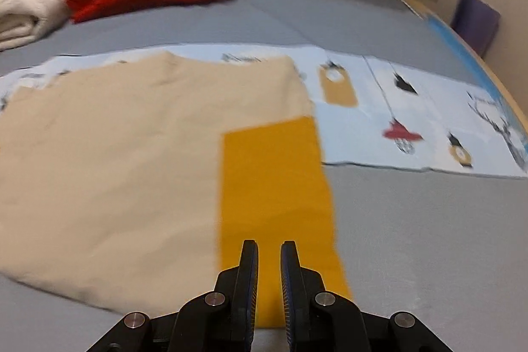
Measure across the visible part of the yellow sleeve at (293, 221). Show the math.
Physical span: about 12.5 cm
Endpoints: (218, 237), (334, 213)
Apparent span = sqrt((334 - 218)^2 + (237 - 213)^2) = 118 px
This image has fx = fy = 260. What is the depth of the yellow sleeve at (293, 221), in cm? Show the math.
Depth = focal length * physical span / apparent span = 260 * 12.5 / 118 = 27.5 cm
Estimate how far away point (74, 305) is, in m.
0.197
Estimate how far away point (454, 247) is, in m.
0.294
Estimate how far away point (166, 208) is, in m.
0.263
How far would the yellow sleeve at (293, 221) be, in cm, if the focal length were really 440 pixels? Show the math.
Depth = focal length * physical span / apparent span = 440 * 12.5 / 118 = 46.6 cm
